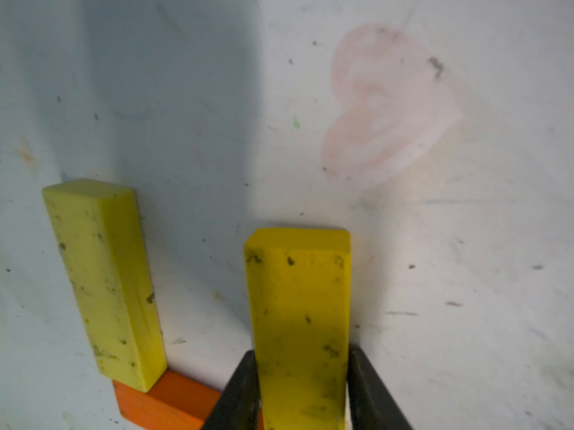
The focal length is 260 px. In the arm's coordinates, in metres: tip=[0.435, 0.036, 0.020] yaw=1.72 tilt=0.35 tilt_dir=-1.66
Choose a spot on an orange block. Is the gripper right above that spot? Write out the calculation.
Orange block: pixel (172, 409)
Where the gripper would land: (299, 360)
Offset right in the picture ~ -0.056 m
Offset up in the picture ~ -0.038 m
Picture right, in the arm's axes = (cos(yaw), sin(yaw)) = (cos(1.72), sin(1.72)) = (-0.149, 0.989)
Picture up, in the arm's axes = (-sin(yaw), cos(yaw)) = (-0.989, -0.149)
Move = offset right * picture right + offset up * picture up = -0.056 * (-0.149, 0.989) + (-0.038) * (-0.989, -0.149) = (0.046, -0.050) m
New position = tip + move = (0.435, 0.036) + (0.046, -0.050) = (0.481, -0.014) m
Length of the move = sqrt(0.046**2 + (-0.050)**2) = 0.068 m
Lined up (within 0.02 m)? 0.068 >= 0.02, so no
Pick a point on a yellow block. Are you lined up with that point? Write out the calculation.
Yellow block: pixel (92, 209)
Where the gripper would land: (299, 360)
Offset right in the picture ~ -0.071 m
Offset up in the picture ~ 0.050 m
Picture right, in the arm's axes = (cos(yaw), sin(yaw)) = (cos(1.72), sin(1.72)) = (-0.149, 0.989)
Picture up, in the arm's axes = (-sin(yaw), cos(yaw)) = (-0.989, -0.149)
Move = offset right * picture right + offset up * picture up = -0.071 * (-0.149, 0.989) + 0.050 * (-0.989, -0.149) = (-0.039, -0.078) m
New position = tip + move = (0.435, 0.036) + (-0.039, -0.078) = (0.396, -0.042) m
Length of the move = sqrt((-0.039)**2 + (-0.078)**2) = 0.087 m
Lined up (within 0.02 m)? 0.087 >= 0.02, so no
